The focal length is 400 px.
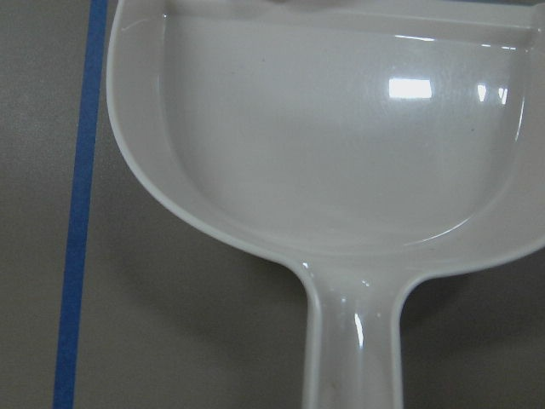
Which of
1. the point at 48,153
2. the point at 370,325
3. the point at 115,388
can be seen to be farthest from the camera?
the point at 48,153

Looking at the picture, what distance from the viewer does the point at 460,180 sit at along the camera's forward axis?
0.207 metres

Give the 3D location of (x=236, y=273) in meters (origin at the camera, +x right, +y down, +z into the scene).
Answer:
(-0.019, 0.033, 0.200)

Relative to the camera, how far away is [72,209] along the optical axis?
20.7cm

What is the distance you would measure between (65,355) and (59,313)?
2.1 centimetres

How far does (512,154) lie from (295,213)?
11.9 centimetres

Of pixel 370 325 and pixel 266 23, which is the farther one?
pixel 266 23

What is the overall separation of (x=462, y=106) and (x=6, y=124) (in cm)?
24.9

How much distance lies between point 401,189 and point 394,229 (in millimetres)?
22

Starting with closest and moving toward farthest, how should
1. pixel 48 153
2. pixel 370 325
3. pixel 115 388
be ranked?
pixel 370 325
pixel 115 388
pixel 48 153

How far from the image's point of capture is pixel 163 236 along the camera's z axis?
20.4 centimetres

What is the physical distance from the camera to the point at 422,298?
19.8cm

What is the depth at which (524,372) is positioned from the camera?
0.191 m

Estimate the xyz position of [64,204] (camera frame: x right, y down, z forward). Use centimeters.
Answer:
(-10.9, -0.1, 20.7)

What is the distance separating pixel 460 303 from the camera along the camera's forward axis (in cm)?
19.7

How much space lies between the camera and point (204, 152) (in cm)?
20.9

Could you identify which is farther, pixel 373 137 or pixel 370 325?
pixel 373 137

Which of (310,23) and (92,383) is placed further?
(310,23)

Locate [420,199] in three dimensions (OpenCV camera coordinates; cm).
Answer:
(7.6, -0.4, 20.5)

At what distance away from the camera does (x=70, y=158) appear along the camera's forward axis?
0.696 ft

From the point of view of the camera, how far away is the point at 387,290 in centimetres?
14.5

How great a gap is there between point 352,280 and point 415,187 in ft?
0.273

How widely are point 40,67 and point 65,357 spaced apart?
0.516 ft
